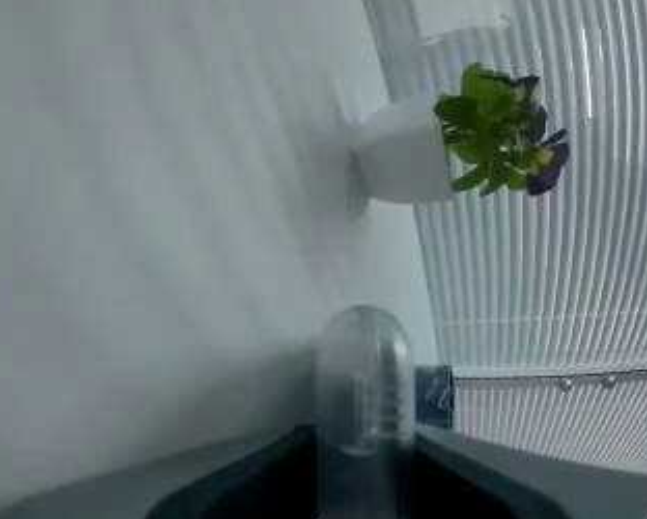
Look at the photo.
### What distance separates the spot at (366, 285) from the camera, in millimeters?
230

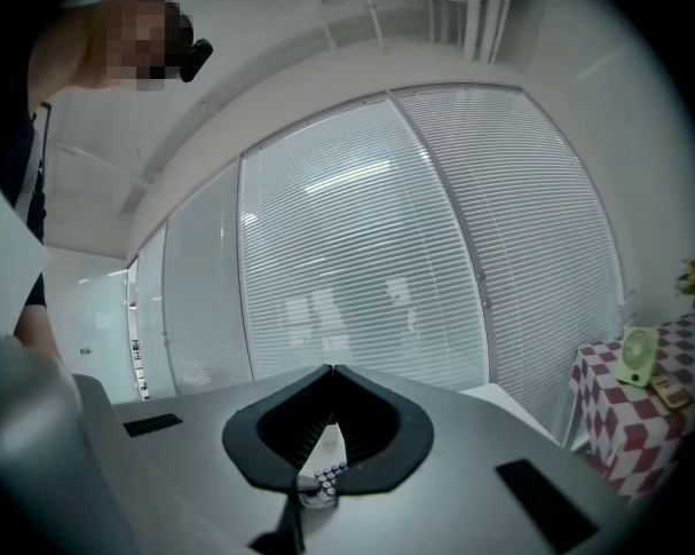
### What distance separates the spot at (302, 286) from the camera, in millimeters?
715

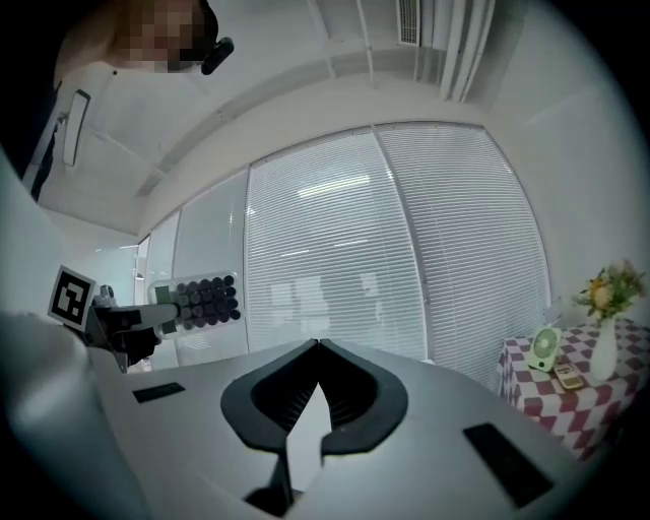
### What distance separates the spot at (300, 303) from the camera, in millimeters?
825

